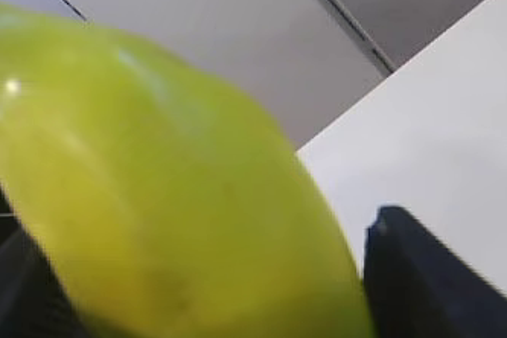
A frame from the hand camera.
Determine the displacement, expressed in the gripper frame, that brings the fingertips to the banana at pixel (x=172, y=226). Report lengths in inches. Left 0.2 inches; up 0.7 inches; back 0.9 inches.
